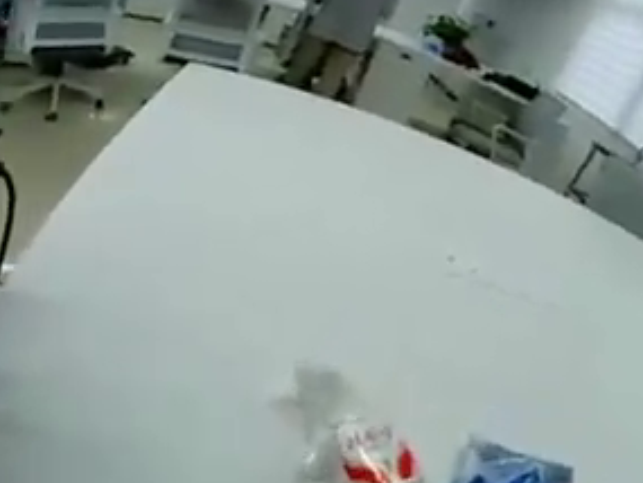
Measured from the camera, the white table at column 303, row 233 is 0.55 meters away.
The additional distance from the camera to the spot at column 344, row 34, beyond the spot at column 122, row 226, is 2.23 meters.
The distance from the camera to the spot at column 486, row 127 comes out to 3.36 meters.
